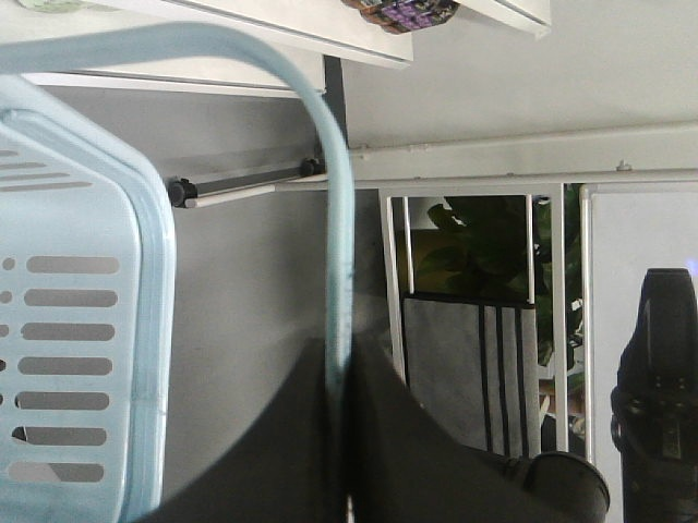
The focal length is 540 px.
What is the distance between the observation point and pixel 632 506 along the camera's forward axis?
12.34 inches

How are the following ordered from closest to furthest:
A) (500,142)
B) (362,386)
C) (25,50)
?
(362,386), (25,50), (500,142)

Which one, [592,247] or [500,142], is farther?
[500,142]

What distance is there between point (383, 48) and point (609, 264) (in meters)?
0.65

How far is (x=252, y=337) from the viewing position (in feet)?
4.86

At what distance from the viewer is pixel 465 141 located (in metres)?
1.49

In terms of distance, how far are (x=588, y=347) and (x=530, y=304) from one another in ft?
0.60

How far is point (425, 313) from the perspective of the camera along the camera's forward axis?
4.136 feet

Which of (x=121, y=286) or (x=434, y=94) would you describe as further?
(x=434, y=94)

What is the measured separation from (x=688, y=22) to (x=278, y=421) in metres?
1.42

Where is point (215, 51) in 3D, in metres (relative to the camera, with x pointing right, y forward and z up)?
(-0.032, 0.150, 0.051)

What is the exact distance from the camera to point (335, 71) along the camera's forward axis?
161.1 centimetres

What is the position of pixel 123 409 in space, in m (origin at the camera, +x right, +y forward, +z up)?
(-0.109, 0.285, -0.090)

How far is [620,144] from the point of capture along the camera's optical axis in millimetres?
1299

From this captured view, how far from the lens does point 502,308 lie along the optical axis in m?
1.16

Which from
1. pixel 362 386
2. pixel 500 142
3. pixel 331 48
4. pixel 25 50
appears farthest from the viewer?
pixel 500 142

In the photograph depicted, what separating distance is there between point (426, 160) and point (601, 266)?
0.58m

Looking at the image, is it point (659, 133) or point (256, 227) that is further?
point (256, 227)

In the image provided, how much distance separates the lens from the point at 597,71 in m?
1.29

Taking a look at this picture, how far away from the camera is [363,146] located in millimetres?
1644

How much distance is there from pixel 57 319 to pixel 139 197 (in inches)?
3.46

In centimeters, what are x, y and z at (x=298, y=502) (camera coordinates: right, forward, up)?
(-0.4, 6.3, -3.1)

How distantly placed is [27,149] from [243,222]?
3.903 ft
